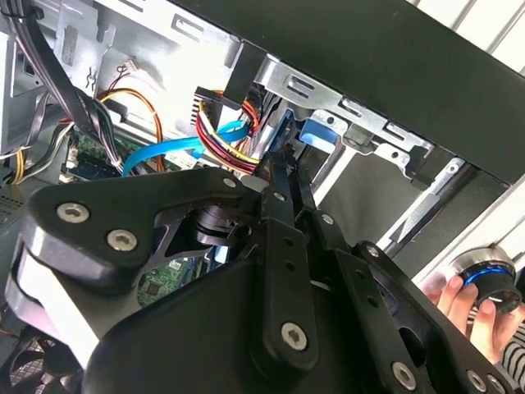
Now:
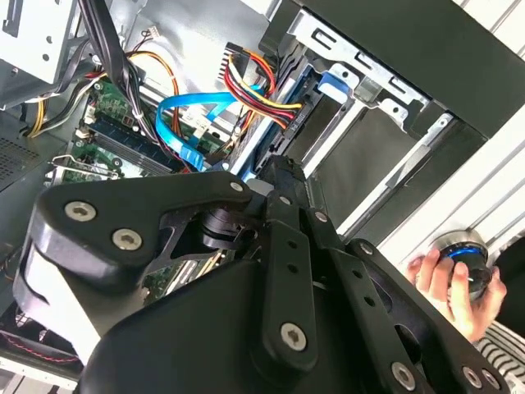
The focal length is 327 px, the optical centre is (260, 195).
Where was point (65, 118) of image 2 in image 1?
[49, 161]
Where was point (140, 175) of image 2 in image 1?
hidden
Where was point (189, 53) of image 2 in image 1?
[171, 86]
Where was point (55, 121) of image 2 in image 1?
[39, 166]
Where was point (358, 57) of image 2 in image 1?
[342, 103]
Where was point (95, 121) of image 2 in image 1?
[77, 165]
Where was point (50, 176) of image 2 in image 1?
hidden
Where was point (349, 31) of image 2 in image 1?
[326, 78]
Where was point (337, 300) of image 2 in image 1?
on the gripper
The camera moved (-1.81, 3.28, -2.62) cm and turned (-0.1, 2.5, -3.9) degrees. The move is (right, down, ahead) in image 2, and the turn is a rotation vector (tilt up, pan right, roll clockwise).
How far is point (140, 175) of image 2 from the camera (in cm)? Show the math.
Match in image 1: hidden, so can't triangulate
Depth ≈ 37.5 cm
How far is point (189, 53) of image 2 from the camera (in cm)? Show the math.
Match in image 1: (171, 86)
Lens distortion: small
Without the rotation = (171, 86) rotated by (0.1, -2.5, 3.9) degrees = (163, 78)
Parallax in x = 163 - 189 = -26 px
Pixels from centre = 163 - 260 = -97 px
Depth = (focal length * move right - pixels from centre * move ahead) / parallax = (327 * (-1.81) - (-97) * (-2.62)) / (-26) = (-591.87 - 254.14) / (-26) = -846.01 / (-26) = 32.5 cm
